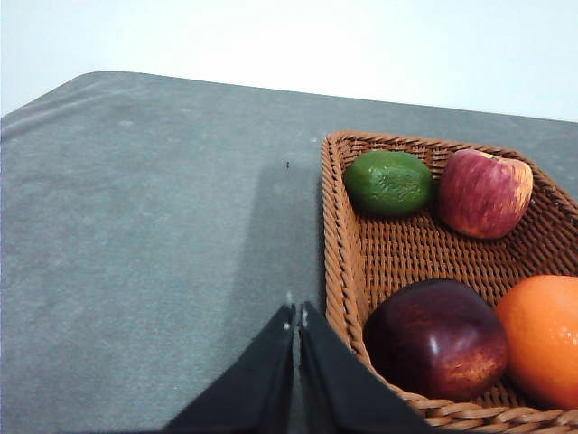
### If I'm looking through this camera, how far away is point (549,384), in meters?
about 0.200 meters

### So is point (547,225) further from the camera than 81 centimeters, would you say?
no

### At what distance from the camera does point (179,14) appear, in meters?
about 0.658 meters

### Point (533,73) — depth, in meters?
about 0.704 meters

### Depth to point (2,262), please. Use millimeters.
about 290 millimeters

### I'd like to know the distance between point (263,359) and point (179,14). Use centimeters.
about 69.3 centimeters

